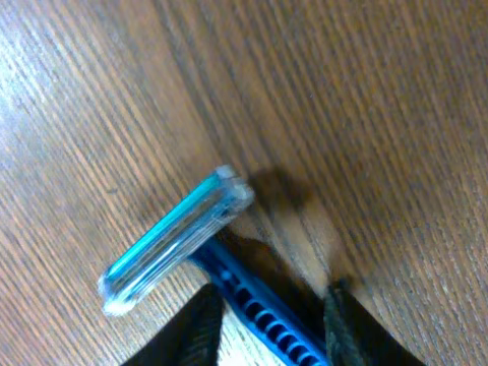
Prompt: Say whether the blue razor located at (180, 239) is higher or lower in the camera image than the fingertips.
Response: higher

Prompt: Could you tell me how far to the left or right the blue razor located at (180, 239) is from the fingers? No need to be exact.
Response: 2 cm left

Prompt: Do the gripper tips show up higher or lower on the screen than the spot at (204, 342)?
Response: higher

